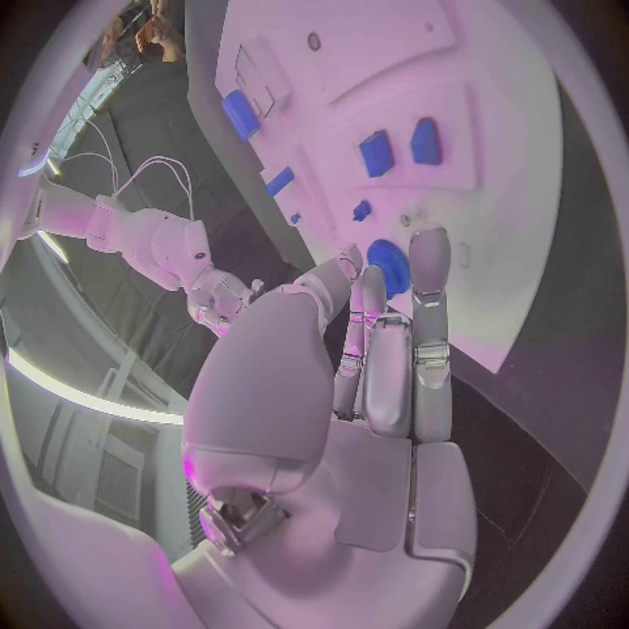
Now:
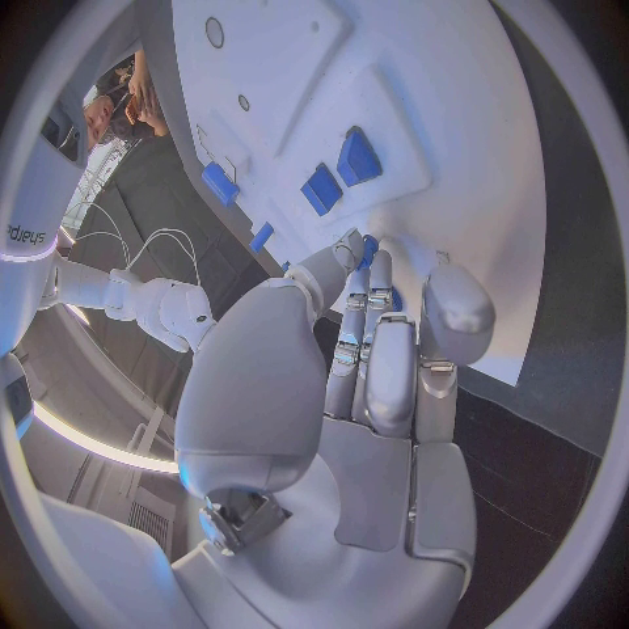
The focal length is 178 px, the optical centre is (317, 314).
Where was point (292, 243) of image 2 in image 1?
[312, 195]
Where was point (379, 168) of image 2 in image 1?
[439, 159]
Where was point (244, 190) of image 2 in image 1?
[266, 129]
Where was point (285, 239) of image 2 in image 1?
[306, 192]
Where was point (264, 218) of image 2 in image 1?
[284, 163]
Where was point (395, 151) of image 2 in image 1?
[458, 153]
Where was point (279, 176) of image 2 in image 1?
[323, 125]
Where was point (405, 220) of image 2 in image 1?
[443, 208]
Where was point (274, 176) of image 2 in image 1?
[316, 124]
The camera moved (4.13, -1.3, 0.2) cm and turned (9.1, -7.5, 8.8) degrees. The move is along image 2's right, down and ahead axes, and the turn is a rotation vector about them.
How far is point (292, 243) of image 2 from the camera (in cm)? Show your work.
Match in image 1: (312, 195)
Lens distortion: too large to triangulate
Estimated depth ≈ 24.1 cm
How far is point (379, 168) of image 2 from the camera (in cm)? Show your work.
Match in image 1: (439, 159)
Lens distortion: too large to triangulate
Estimated depth ≈ 7.9 cm
